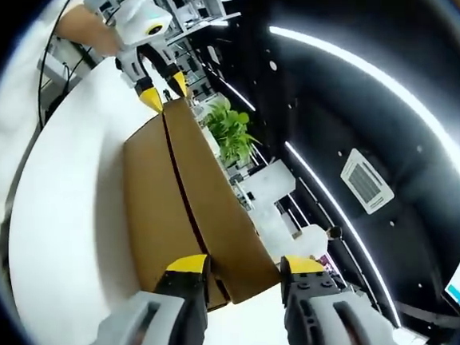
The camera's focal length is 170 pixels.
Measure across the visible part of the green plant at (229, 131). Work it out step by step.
Real size ~ 19.2 cm
Edge pixels: (215, 139), (248, 123)
Size in the image = sqrt((248 - 215)**2 + (139 - 123)**2) = 37 px
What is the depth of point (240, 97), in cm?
522.8
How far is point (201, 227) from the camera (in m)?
0.13
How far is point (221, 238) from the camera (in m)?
0.12
